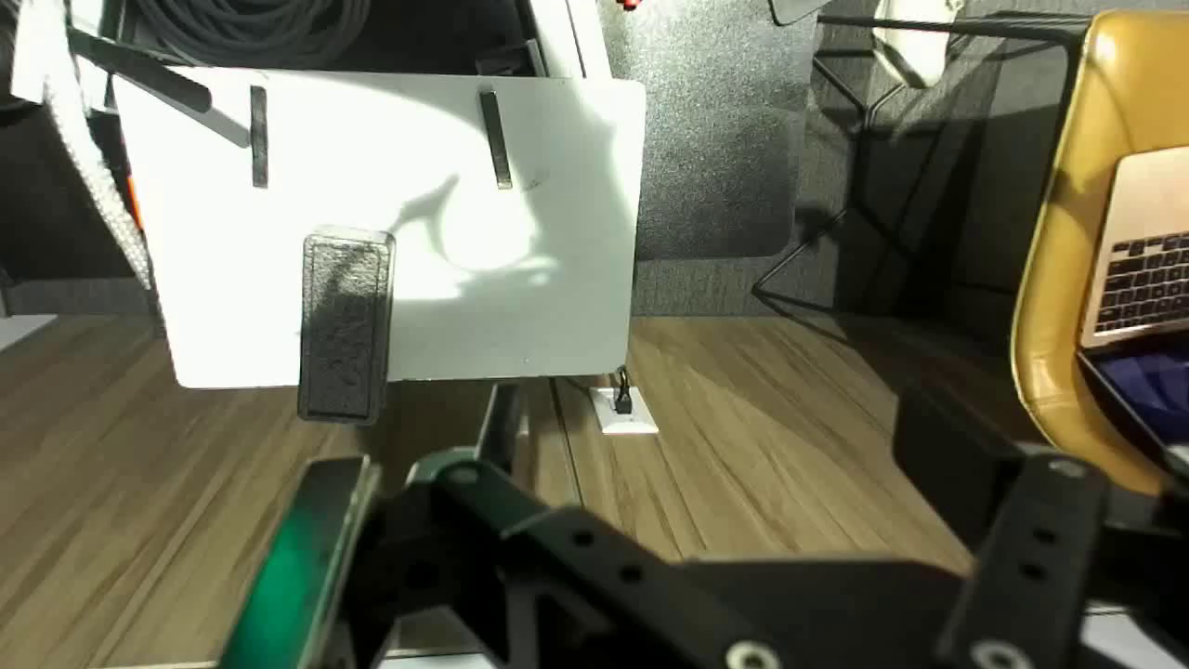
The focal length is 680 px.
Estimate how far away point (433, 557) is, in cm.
11.4
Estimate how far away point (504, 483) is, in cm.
11.1
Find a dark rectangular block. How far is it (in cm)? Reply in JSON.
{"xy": [346, 326], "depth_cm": 42.6}
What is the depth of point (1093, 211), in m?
0.675
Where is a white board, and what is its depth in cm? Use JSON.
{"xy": [556, 326], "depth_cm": 46.2}
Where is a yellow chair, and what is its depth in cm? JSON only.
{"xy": [1050, 306], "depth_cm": 71.5}
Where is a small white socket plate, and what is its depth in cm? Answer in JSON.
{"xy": [638, 423], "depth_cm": 97.5}
